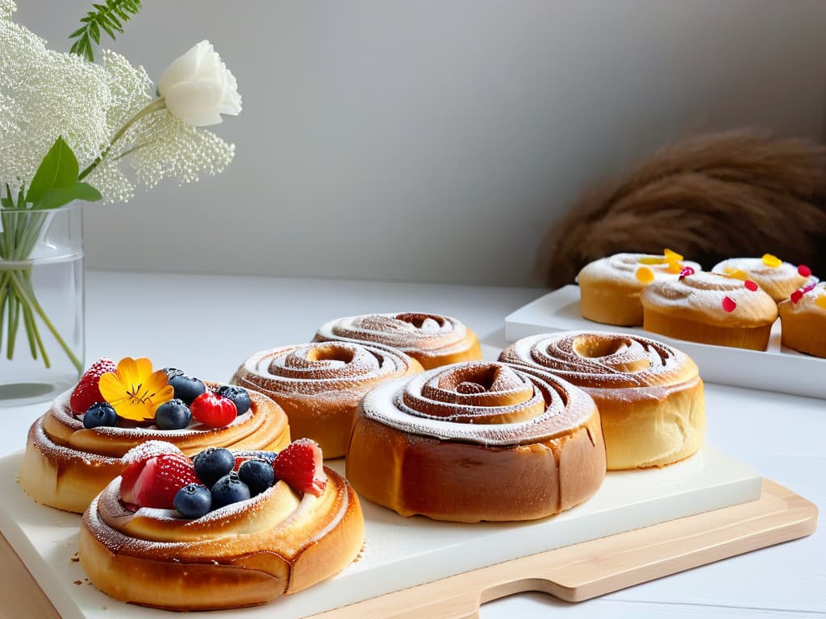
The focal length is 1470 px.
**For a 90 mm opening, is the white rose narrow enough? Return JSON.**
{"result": true}

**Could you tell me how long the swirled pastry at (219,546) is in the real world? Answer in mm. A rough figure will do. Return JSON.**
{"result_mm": 104}

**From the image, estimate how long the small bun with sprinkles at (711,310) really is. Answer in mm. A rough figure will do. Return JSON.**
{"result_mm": 76}

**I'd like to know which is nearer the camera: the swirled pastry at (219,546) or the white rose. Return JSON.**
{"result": "swirled pastry"}

